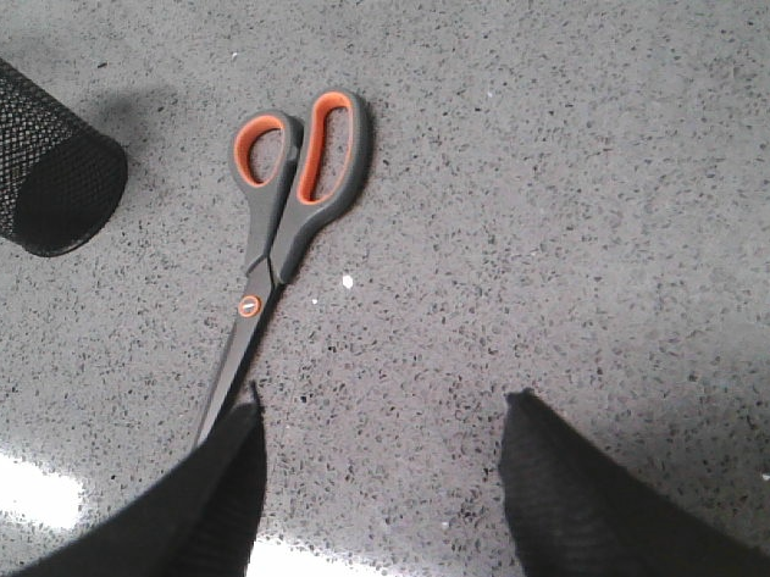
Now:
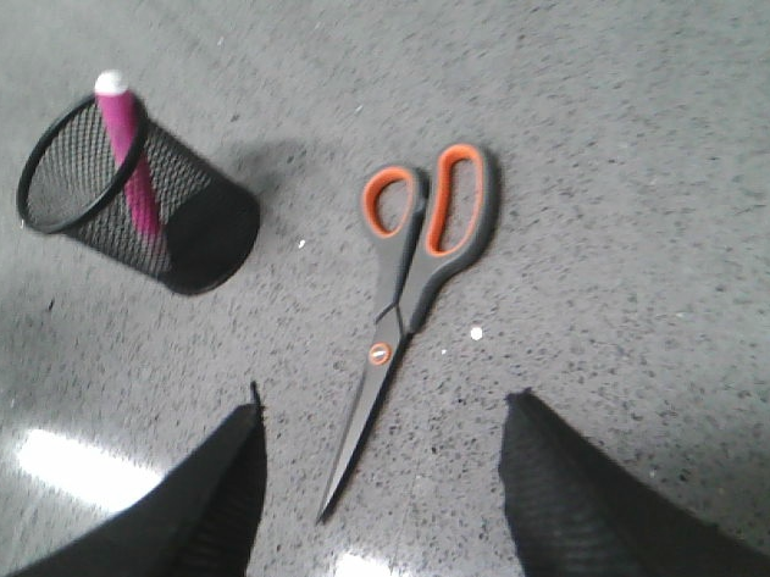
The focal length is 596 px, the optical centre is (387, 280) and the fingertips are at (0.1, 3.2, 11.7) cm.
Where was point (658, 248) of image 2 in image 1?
[516, 191]
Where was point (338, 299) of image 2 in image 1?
[209, 254]
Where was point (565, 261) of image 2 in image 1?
[433, 207]
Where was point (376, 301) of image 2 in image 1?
[247, 253]
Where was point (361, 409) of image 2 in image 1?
[231, 363]
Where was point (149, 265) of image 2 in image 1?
[4, 225]
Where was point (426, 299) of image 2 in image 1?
[298, 249]
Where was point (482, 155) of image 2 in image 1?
[357, 103]
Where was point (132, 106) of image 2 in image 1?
out of view
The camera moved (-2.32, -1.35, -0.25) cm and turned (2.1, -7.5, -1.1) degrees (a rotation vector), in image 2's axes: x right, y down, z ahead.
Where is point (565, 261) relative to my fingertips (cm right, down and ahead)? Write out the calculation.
Same point in image 1: (433, 207)
Lens distortion: small
Corrected for the turn = (433, 207) rotated by (-2.1, 7.5, 1.1) degrees = (514, 230)
Shift in x = 514 − 565 = -51 px
Pixels from centre = 514 − 387 = 127 px
Depth = (focal length × move right − pixels from centre × move ahead) / shift = (596 × (-2.32) − 127 × (-0.25)) / (-51) = (-1382.72 − (-31.75)) / (-51) = -1350.97 / (-51) = 26.5 cm
Right of the camera = (x − centre x) × depth / focal length = (565 − 387) × 26.5 / 596 = 7.9 cm
Down from the camera = (y − centre y) × depth / focal length = (261 − 280) × 26.5 / 596 = -0.8 cm
From the fingertips = (right, down, depth) − fingertips = (7.9, -0.8, 26.5) − (0.1, 3.2, 11.7) = (7.8, -4.0, 14.8) cm
Is that point where the fingertips would close? no
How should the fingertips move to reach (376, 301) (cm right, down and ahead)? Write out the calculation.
Same point in image 1: (247, 253)
Lens distortion: small
Corrected for the turn = (247, 253) rotated by (-2.1, 7.5, 1.1) degrees = (328, 273)
Shift in x = 328 − 376 = -48 px
Pixels from centre = 328 − 387 = -59 px
Depth = (focal length × move right − pixels from centre × move ahead) / shift = (596 × (-2.32) − (-59) × (-0.25)) / (-48) = (-1382.72 − 14.75) / (-48) = -1397.47 / (-48) = 29.1 cm
Right of the camera = (x − centre x) × depth / focal length = (376 − 387) × 29.1 / 596 = -0.5 cm
Down from the camera = (y − centre y) × depth / focal length = (301 − 280) × 29.1 / 596 = 1.0 cm
From the fingertips = (right, down, depth) − fingertips = (-0.5, 1.0, 29.1) − (0.1, 3.2, 11.7) = (-0.6, -2.2, 17.4) cm
Is that point where the fingertips would close? no
